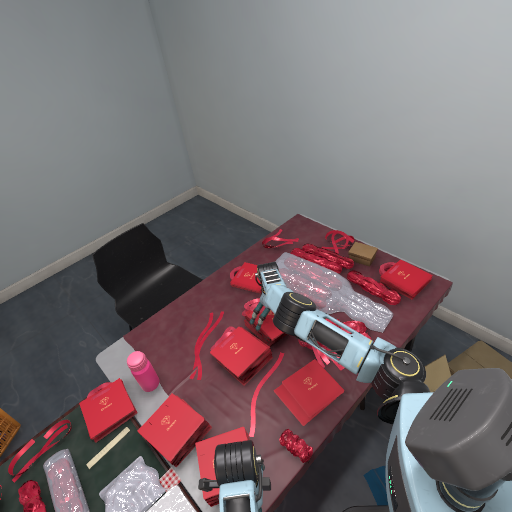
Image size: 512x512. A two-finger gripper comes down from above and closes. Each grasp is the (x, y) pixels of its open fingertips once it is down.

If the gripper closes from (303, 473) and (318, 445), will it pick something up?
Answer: No

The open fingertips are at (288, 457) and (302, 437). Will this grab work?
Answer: Yes

